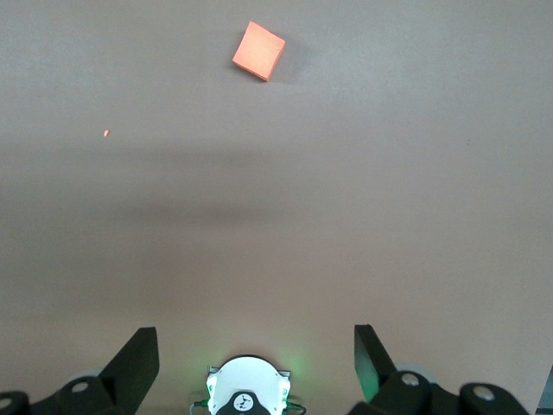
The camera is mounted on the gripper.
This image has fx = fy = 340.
What does the orange block at x=257, y=54 measure across? Round it.
Answer: 6 centimeters, roughly.
How far into the scene is the orange block at x=257, y=54, counting from the camera? Round it.
Answer: It's roughly 52 centimeters from the lens.
